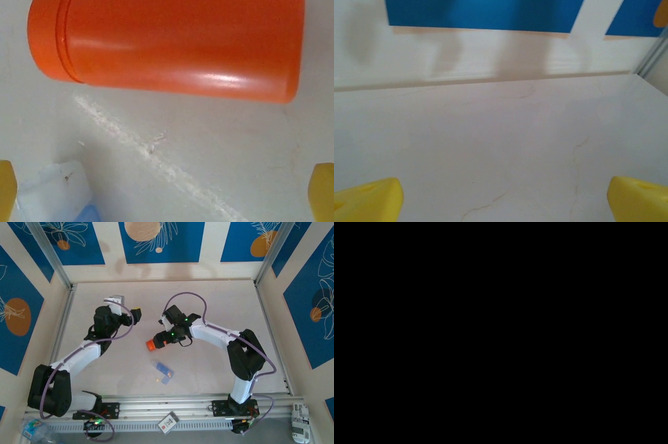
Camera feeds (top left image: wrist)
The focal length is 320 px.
(1) How far does the arm still need to advance before the fingertips are even with the orange bottle at [168, 35] (cm)? Answer in a sentence.
Solution: Moving straight along its axis, the tool tip reaches the level of the orange bottle at [168, 35] after 3.7 cm.
(2) Q: in the gripper's frame, how should the end effector translate to align with the orange bottle at [168, 35] (cm)? Answer in a sentence.
Solution: Along its own axes, the gripper should go toward the orange bottle at [168, 35] by 0.2 cm to the right and 3.0 cm up.
(3) how much further forward from fingertips to the containers at [62, 221]
[cm] Answer in a sentence.
Solution: For the fingertips to be even with the containers at [62, 221], the arm must advance 4.1 cm.
(4) Does aligning the hand with the containers at [62, 221] involve moving right?
Solution: no
